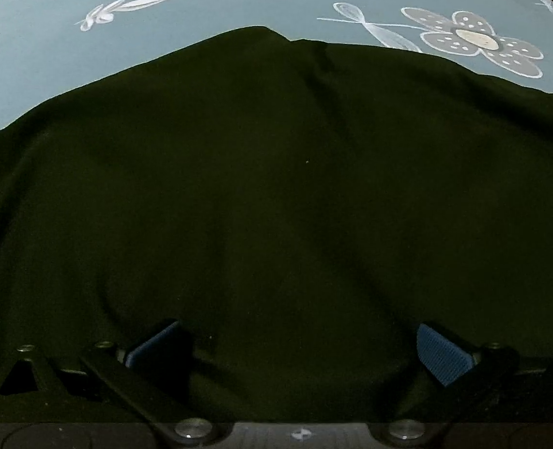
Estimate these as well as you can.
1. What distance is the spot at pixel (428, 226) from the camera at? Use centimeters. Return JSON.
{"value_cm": 14.9}
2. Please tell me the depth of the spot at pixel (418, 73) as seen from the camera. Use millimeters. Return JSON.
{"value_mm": 197}
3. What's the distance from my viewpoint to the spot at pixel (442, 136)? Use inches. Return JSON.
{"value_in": 6.9}
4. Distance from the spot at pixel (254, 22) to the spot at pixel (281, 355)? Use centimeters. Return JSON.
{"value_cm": 29.4}
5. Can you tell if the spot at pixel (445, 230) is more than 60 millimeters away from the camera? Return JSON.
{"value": true}
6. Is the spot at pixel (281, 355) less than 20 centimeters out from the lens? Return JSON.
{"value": true}
